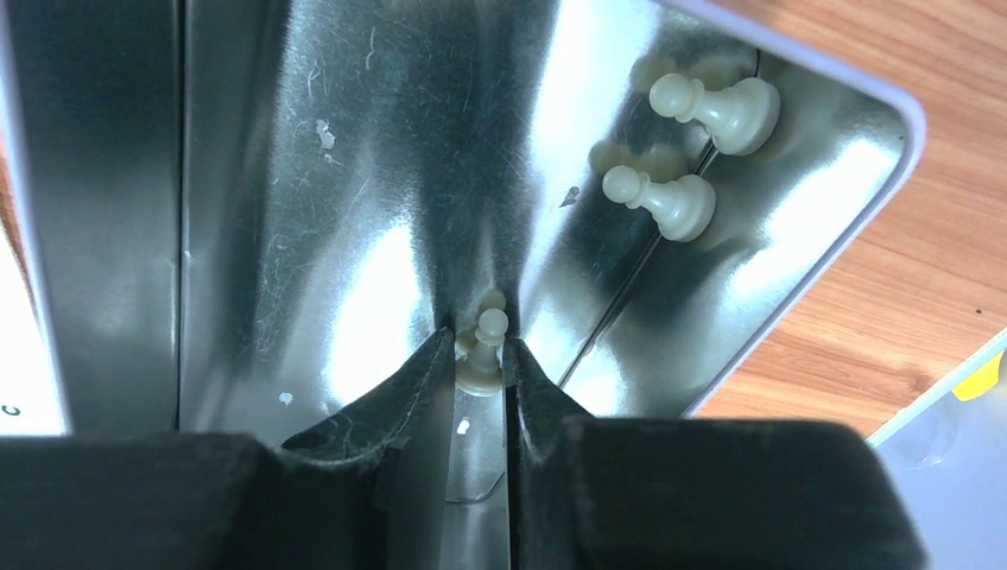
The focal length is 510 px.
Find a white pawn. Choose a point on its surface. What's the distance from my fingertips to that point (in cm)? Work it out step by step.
Where the fingertips would meet: pixel (478, 343), depth ≈ 14.9 cm
White pawn: pixel (735, 112), depth ≈ 10.5 cm
Forward = object depth - fingertip depth = 10.5 - 14.9 = -4.4 cm
Right of the fingertips ≈ 5.5 cm
Down from the fingertips ≈ -5.3 cm
Total distance = √(forward² + right² + down²) = √((-4.4)² + 5.5² + (-5.3)²) = 8.8 cm
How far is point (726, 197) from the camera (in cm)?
11.6
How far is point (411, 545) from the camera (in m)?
0.072
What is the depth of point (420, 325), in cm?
14.8
